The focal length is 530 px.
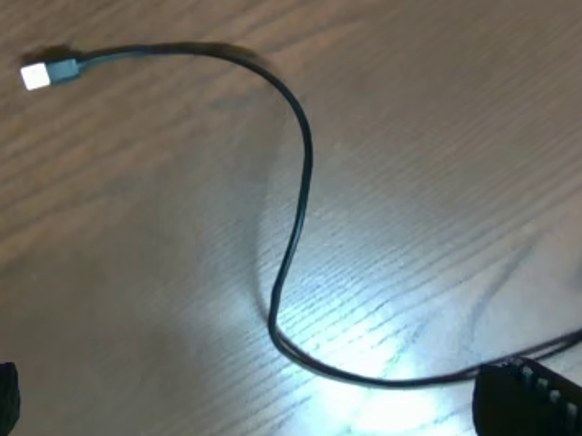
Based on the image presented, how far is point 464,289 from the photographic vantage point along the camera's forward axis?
0.36m

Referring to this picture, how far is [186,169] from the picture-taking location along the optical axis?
31.7 cm

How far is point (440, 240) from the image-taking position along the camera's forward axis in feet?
1.16

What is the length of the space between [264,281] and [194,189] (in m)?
0.07

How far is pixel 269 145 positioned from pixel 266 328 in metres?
0.12

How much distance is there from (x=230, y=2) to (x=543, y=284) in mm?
273

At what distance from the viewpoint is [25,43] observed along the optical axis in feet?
0.95

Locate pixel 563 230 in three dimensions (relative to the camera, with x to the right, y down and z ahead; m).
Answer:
(0.179, 0.008, 0.366)

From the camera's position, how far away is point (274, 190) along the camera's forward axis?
0.33m

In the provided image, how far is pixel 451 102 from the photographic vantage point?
338 millimetres

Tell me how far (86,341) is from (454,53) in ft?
0.95

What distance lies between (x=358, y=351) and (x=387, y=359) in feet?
0.07

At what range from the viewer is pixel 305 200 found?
0.33 m

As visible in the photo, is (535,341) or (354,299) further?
(535,341)

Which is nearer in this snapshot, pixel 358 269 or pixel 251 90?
pixel 251 90

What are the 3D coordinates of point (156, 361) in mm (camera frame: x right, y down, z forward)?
(-86, 91, 336)

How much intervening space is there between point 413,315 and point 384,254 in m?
0.05

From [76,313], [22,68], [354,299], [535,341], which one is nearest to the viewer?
[22,68]

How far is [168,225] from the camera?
1.054 ft

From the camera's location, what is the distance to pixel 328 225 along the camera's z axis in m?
0.34

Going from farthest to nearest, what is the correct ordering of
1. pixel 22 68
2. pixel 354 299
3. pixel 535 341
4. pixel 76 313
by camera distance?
1. pixel 535 341
2. pixel 354 299
3. pixel 76 313
4. pixel 22 68

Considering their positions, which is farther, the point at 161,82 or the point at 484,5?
the point at 484,5

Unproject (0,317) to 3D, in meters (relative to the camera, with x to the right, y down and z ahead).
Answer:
(-0.178, 0.061, 0.314)
